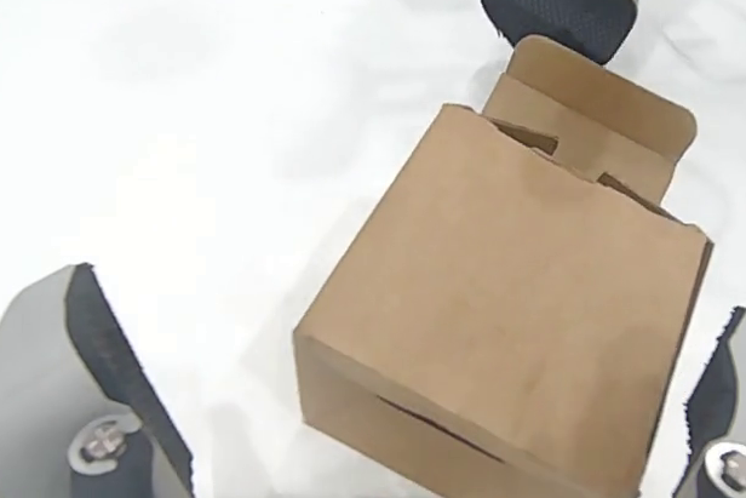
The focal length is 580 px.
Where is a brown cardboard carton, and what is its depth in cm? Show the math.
Position in the image: (492, 339)
Endpoints: (378, 203), (674, 362)
Size in pixels = √((674 - 378)² + (362 - 203)²) = 336 px
Real size ≈ 7.9 cm
Distance from the camera = focal length · real size / size in pixels = 580 · 7.9 / 336 = 13.6 cm
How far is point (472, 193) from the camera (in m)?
0.146
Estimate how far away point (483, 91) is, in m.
0.276
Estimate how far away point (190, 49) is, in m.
0.258
